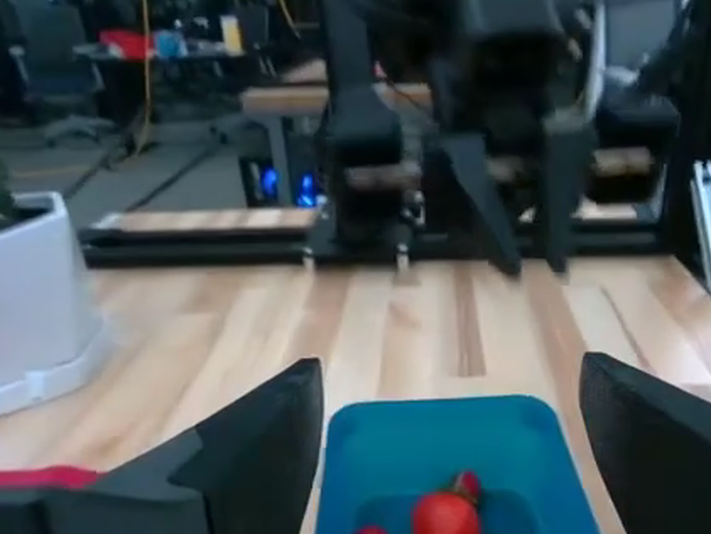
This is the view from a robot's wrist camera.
Estimate how far from the lens pixel (x=527, y=269) is.
Options: 99.6 centimetres | 60.9 centimetres | 37.2 centimetres | 162.8 centimetres
60.9 centimetres

How far off is pixel (x=86, y=53) from whoever took this picture?
Options: 455.3 centimetres | 752.7 centimetres | 166.6 centimetres | 275.4 centimetres
455.3 centimetres

Is pixel (x=80, y=286) nearer the camera than pixel (x=624, y=17), or is it the reverse?
Options: pixel (x=80, y=286) | pixel (x=624, y=17)
pixel (x=80, y=286)

Camera-to-pixel (x=404, y=462) range?
Options: 16.9 centimetres | 32.8 centimetres
32.8 centimetres

What's the z-distance of pixel (x=566, y=235) from the camera?
Options: 52.1 centimetres | 28.2 centimetres
28.2 centimetres

